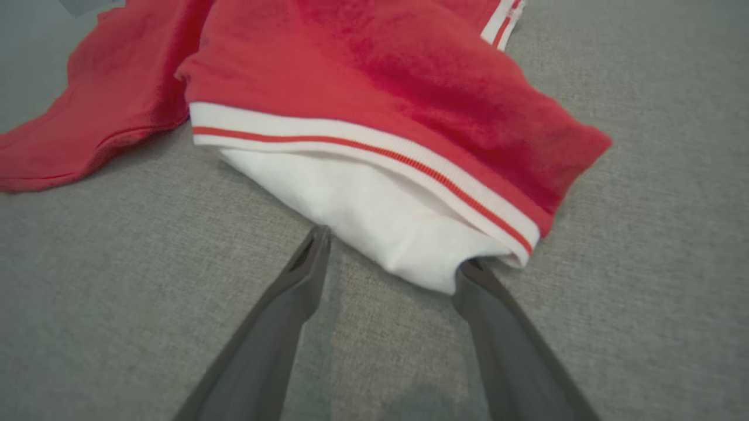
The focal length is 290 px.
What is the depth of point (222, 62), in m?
0.128
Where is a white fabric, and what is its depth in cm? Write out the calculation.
Position in the image: (381, 211)
Opposite edges: (338, 238), (383, 170)
Size in the image = √((383 - 338)² + (238 - 170)²) = 82 px
Actual size ≈ 3.1 cm
Distance from the camera = focal length · actual size / size in the image = 290 · 3.1 / 82 = 11.0 cm
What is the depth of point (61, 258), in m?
0.131
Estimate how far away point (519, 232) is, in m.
0.095
